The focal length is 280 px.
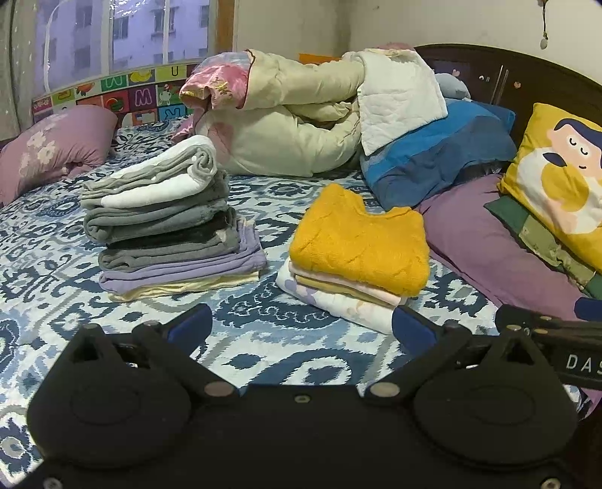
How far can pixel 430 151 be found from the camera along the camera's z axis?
2.140ft

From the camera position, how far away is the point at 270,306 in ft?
1.408

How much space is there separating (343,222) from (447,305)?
25.1cm

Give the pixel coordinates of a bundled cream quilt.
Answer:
(294, 124)

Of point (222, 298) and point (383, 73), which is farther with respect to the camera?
point (383, 73)

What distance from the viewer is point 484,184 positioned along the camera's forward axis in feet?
1.942

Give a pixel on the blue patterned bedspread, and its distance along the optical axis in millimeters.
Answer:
[263, 331], 391 millimeters

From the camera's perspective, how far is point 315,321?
1.360 feet

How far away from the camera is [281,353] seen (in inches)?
14.22

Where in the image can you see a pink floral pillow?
(53, 151)

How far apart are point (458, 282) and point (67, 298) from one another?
2.508 feet

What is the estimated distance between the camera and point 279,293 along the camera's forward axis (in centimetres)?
45.7

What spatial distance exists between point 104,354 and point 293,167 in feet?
2.599

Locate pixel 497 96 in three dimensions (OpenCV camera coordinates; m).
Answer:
(0.651, -0.486, 0.671)

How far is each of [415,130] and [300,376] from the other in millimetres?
695

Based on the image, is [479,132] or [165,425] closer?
[165,425]

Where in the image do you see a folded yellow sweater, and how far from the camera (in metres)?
(358,241), 0.371 metres

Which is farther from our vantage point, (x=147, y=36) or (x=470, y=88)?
(x=147, y=36)

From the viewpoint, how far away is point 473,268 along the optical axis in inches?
19.46

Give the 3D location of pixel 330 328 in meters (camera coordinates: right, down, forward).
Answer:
(0.042, 0.129, 0.404)

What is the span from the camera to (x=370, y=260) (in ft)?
1.156
